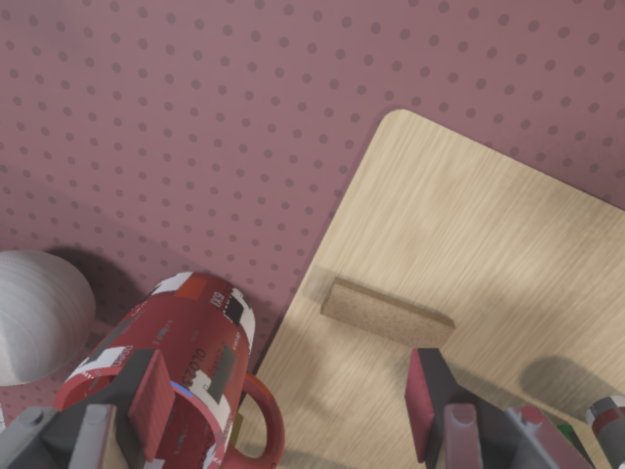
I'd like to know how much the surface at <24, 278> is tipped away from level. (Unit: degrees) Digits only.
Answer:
77
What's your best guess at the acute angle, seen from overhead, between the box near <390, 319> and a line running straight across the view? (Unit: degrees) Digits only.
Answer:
21
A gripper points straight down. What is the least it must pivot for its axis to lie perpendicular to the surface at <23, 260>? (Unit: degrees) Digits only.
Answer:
86
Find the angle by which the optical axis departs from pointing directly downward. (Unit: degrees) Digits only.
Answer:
26
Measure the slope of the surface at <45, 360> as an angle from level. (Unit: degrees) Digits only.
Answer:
51
